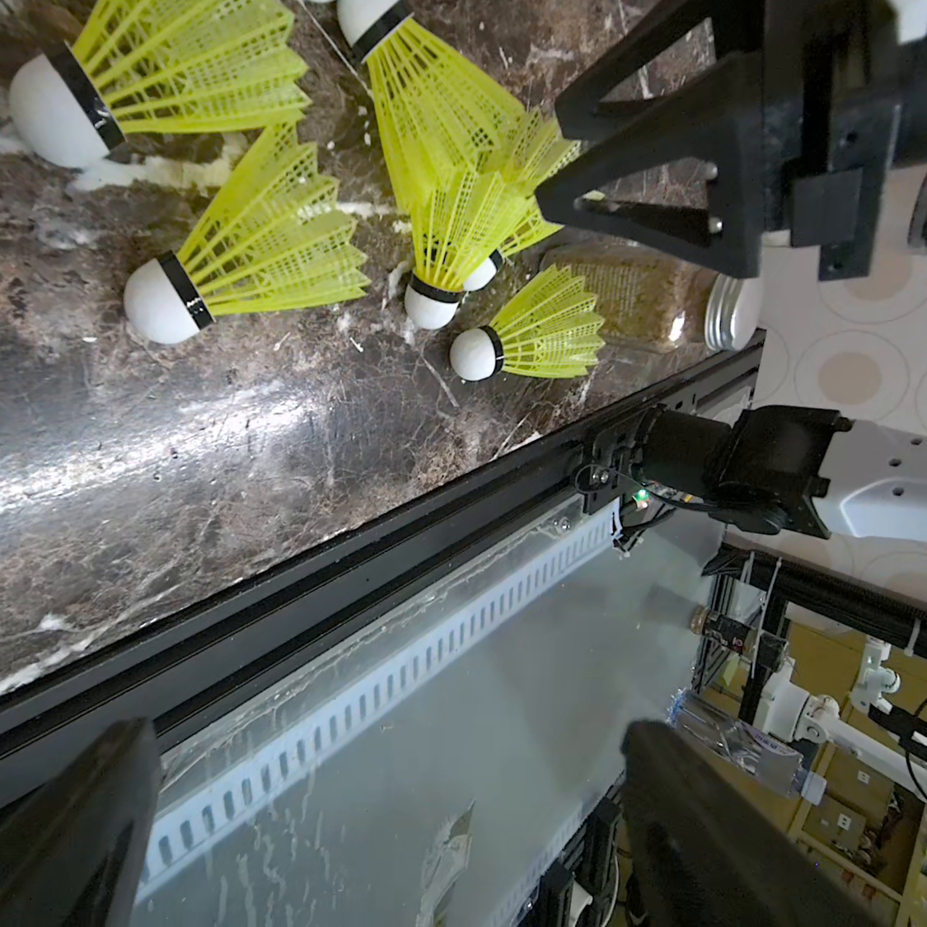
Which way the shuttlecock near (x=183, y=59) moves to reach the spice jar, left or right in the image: right.
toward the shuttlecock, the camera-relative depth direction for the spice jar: closer
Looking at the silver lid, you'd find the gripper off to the left in this shot.
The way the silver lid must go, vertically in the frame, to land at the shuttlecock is up.
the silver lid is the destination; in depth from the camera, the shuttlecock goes farther
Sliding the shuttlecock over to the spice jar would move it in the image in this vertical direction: down.
